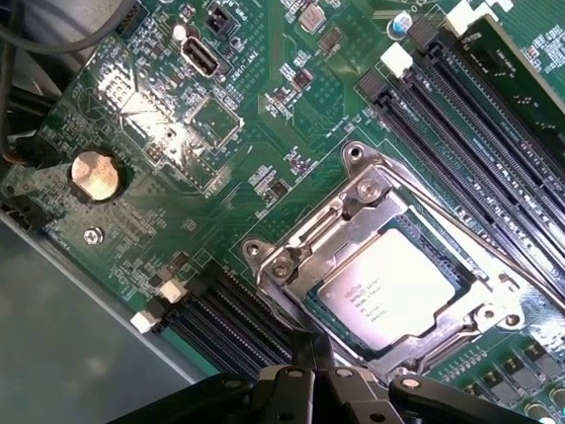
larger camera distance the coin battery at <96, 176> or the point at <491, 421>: coin battery at <96, 176>
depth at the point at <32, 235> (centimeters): 16.5
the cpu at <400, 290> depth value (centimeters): 15.2
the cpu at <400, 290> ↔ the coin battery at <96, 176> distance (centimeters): 12.9
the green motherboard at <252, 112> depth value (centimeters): 14.7
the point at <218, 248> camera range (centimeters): 16.4
